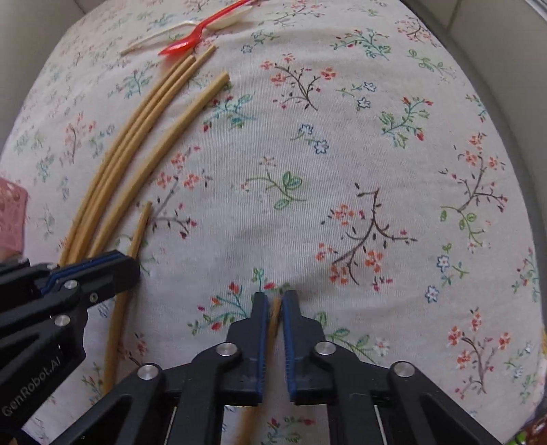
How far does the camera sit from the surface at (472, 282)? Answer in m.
Its depth is about 0.109 meters.

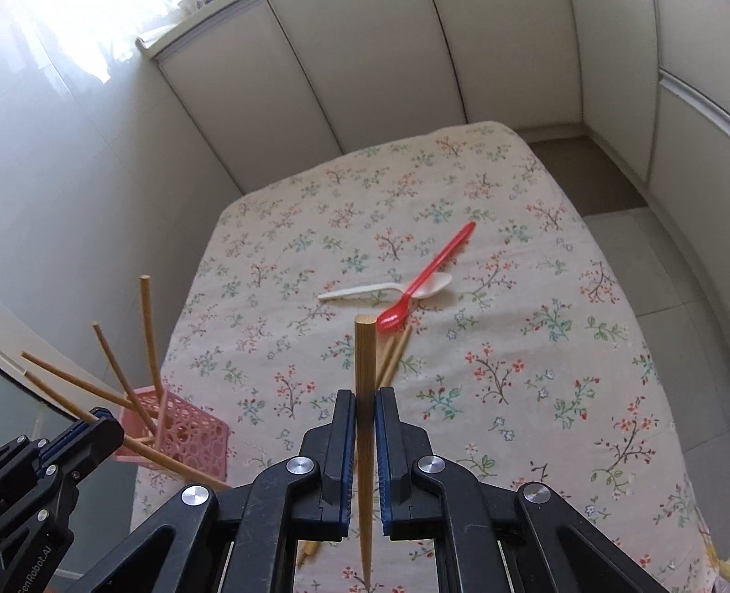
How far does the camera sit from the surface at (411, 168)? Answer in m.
Its depth is about 0.476 meters.

